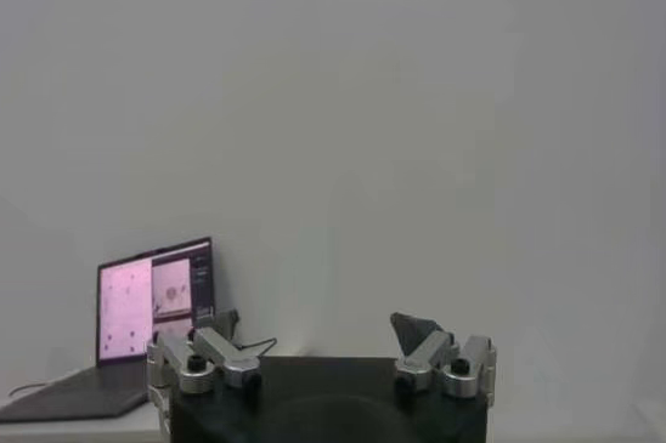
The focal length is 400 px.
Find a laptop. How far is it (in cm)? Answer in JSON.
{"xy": [156, 285], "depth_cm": 92.7}
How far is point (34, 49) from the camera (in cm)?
116.3
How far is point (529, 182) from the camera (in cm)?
65.6
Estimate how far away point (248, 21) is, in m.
0.884
